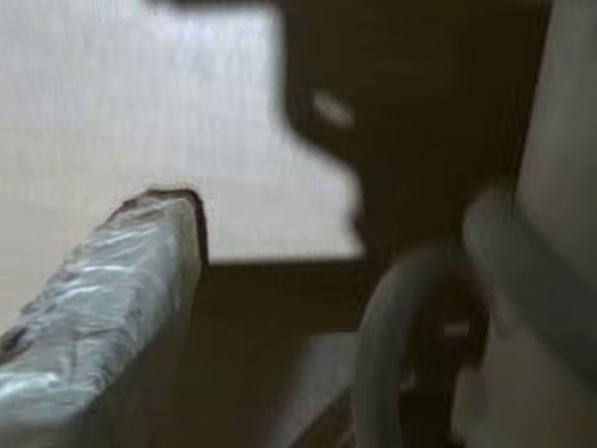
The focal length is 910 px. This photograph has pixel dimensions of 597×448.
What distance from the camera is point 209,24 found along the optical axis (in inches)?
13.90

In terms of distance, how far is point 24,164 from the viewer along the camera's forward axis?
1.234 feet

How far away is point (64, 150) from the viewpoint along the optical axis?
1.223ft

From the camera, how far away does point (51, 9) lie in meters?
0.355

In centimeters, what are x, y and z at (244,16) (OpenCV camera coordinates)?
(-1.9, -7.7, 35.2)

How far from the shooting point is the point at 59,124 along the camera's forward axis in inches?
14.57

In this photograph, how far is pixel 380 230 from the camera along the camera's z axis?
36.8 centimetres

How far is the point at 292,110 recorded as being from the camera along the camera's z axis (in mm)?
361

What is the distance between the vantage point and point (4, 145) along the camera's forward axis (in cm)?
37.4

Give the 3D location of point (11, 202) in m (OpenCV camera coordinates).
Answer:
(-0.110, -0.008, 0.381)

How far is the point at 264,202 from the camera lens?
374 mm
